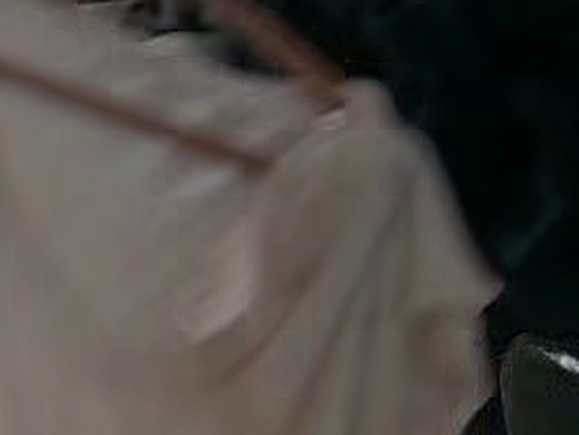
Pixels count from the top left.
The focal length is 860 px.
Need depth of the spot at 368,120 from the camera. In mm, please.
314 millimetres
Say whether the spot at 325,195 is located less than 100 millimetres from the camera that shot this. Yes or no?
no
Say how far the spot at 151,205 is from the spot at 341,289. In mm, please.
86 millimetres
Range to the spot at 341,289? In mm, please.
331 millimetres
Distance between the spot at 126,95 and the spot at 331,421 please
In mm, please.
160 millimetres
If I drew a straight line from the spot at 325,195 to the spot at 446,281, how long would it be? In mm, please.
57 millimetres
